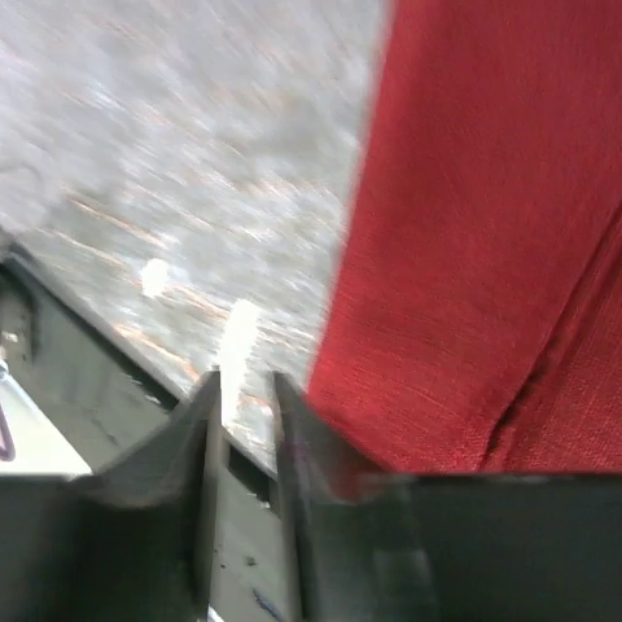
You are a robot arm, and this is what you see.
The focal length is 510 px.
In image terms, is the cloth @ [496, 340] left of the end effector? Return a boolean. false
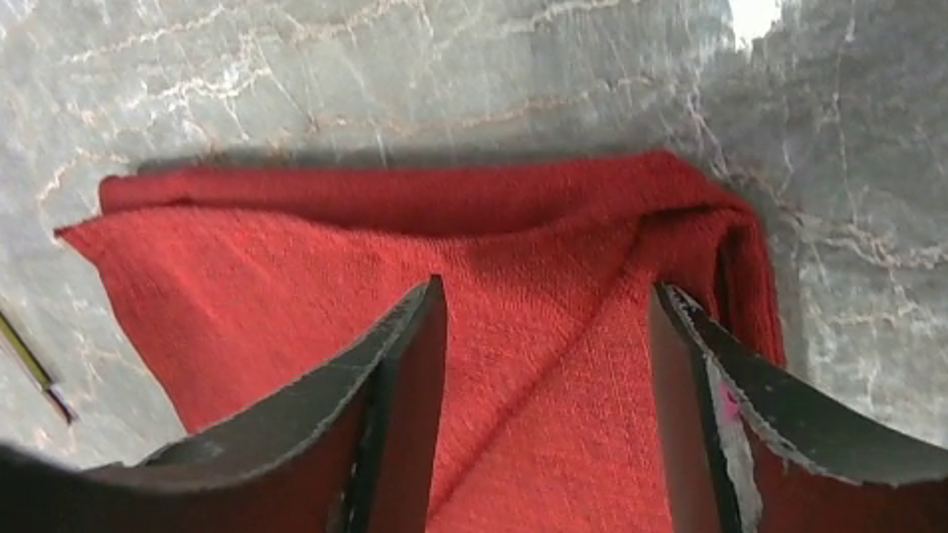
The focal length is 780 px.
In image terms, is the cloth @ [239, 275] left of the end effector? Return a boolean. true
